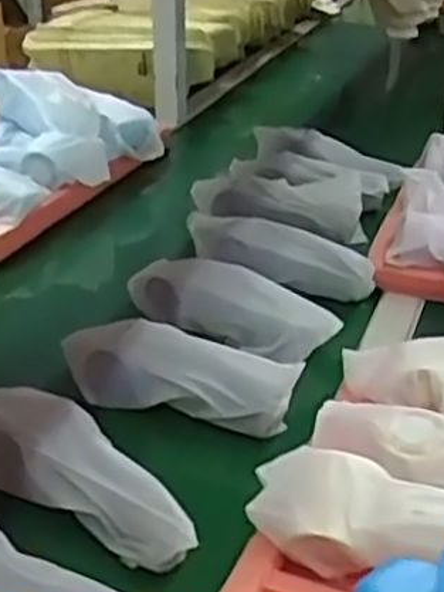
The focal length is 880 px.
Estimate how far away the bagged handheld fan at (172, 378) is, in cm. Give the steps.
Edges: (62, 348), (292, 394)
True span ~ 18.7 cm
Span in the image = sqrt((292 - 62)**2 + (394 - 348)**2) = 235 px
Depth = focal length * true span / span in the image = 880 * 18.7 / 235 = 70.0 cm
